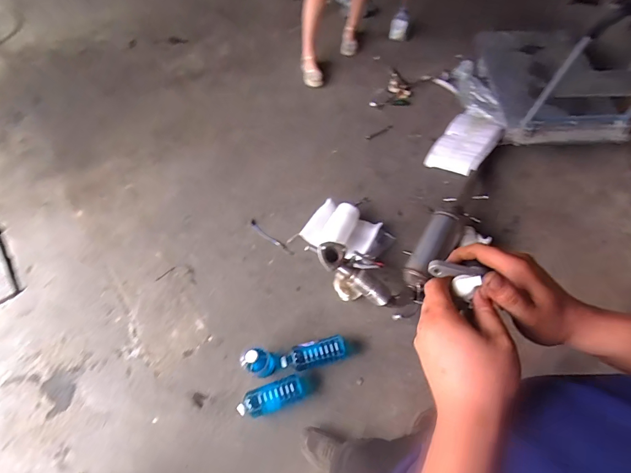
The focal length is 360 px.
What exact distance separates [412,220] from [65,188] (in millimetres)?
1823

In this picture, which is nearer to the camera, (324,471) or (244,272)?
(324,471)

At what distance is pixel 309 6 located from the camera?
214.3 cm

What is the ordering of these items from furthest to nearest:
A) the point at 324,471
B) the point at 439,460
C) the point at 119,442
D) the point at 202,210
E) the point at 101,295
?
the point at 202,210, the point at 101,295, the point at 119,442, the point at 324,471, the point at 439,460

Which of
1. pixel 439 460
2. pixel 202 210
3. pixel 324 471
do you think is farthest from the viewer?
pixel 202 210

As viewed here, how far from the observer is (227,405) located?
1329 mm

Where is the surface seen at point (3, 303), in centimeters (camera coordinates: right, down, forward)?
(-134.3, 29.1, 154.9)

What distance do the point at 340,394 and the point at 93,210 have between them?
150.1 centimetres

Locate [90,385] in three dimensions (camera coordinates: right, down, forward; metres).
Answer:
(-0.857, 0.568, 1.371)

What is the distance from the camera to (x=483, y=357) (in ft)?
1.042

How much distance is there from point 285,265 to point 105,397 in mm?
836

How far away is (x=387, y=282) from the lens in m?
1.487

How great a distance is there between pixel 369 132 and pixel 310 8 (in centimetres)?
90.6

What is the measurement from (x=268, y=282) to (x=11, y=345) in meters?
1.060

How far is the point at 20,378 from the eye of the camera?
4.517ft

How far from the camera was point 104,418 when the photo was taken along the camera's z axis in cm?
131.9

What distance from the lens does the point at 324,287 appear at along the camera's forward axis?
1.489 m

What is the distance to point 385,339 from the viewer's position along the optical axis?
1388 millimetres

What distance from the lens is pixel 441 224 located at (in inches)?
58.39

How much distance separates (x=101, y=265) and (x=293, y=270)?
33.95 inches

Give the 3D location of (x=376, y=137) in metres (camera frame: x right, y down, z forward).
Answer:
(0.327, -0.530, 1.918)

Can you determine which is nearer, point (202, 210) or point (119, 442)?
point (119, 442)

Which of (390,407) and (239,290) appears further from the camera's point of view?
(239,290)
